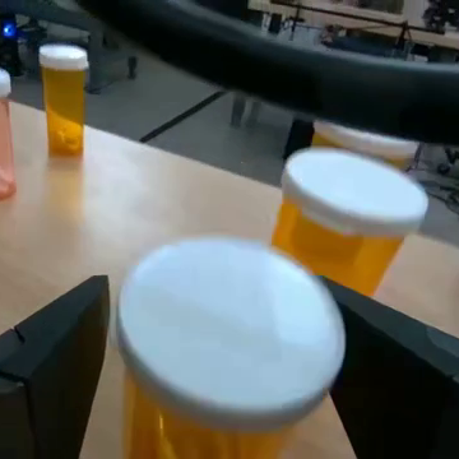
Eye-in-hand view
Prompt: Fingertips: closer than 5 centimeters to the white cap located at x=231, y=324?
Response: yes

